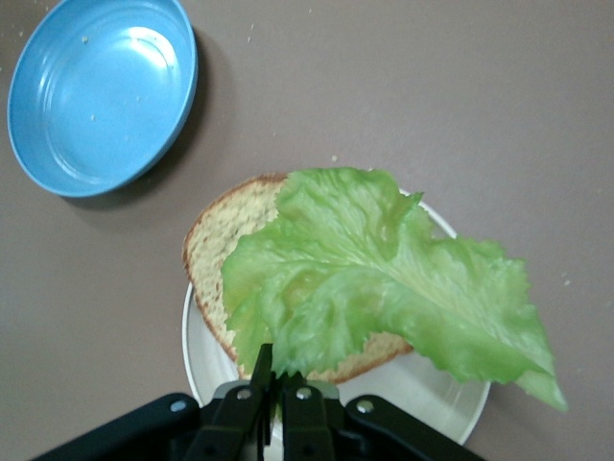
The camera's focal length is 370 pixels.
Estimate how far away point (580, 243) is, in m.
0.225
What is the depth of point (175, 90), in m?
0.322
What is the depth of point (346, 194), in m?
0.165
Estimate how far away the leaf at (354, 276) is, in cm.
15.5
